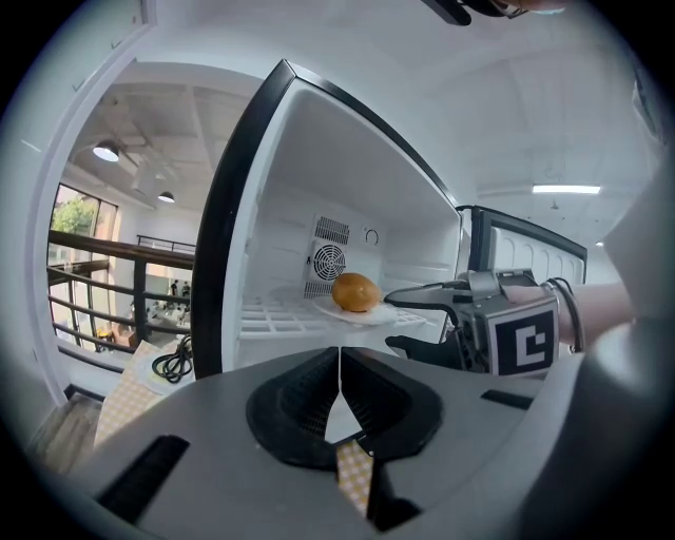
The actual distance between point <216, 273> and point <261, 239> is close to 0.213 meters.
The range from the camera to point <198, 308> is 0.084 meters.
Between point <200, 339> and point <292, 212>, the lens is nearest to point <200, 339>.
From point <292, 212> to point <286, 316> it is 0.207 meters.
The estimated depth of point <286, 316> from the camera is 0.204 meters.
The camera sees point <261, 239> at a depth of 0.281 meters.
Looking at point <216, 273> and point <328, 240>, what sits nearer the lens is point <216, 273>.
